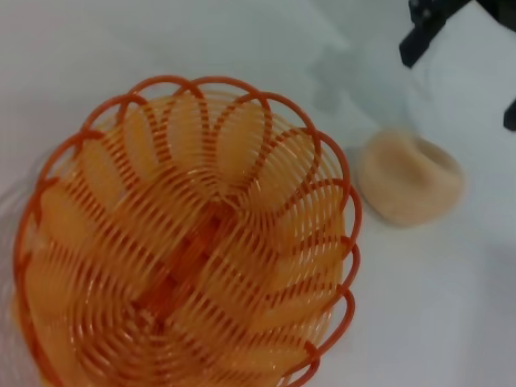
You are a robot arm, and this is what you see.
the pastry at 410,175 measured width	5.9 cm
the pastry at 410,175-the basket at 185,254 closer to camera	the basket
